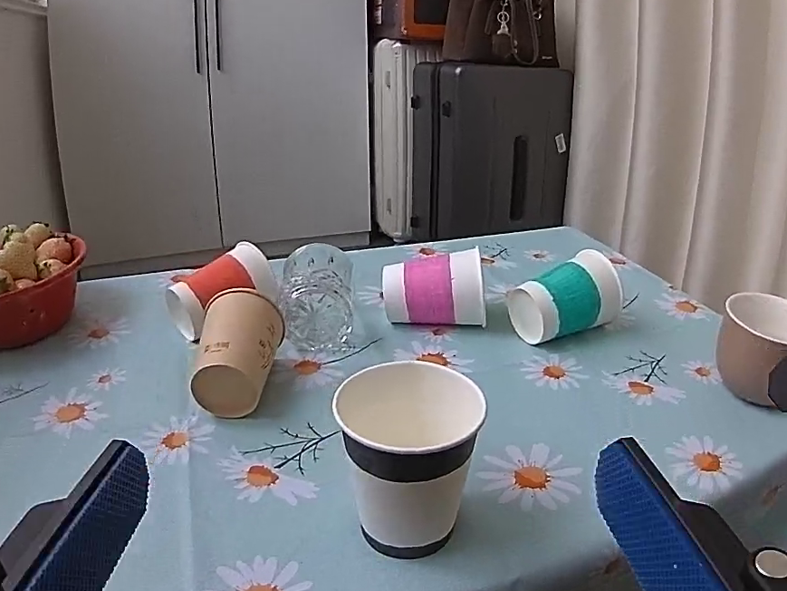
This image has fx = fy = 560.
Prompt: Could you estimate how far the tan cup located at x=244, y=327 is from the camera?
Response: 41.4 cm

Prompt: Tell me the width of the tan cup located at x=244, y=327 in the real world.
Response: 5.5 cm

